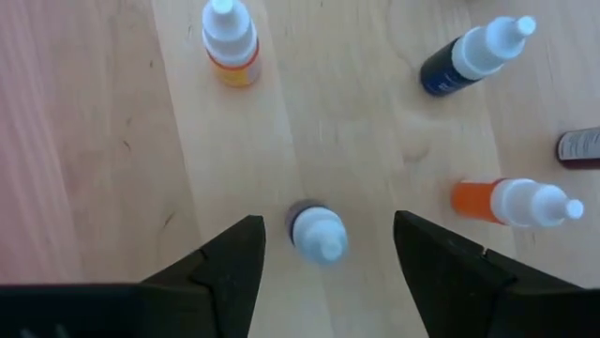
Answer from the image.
Say the depth of the point at (372, 154). About 14.1 cm
Which object has the greater depth, the point at (356, 287) or the pale cap at (317, 231)? The point at (356, 287)
Am I right that the point at (259, 299) is closer to the camera than the orange-banded bottle at (230, 38), or not? No
Looking at this photo, what's the depth of the point at (91, 76)? About 12.6 cm
Please tell me the depth of the point at (510, 211) as seen from the camera. About 10.8 cm
Give me the depth of the point at (276, 238). About 13.3 cm
What's the as-the-crow-flies distance from the orange-banded bottle at (230, 38) to the pale cap at (317, 231)? About 6.5 cm
How far does the point at (109, 196) lie from the point of view of this shot? About 12.5 cm
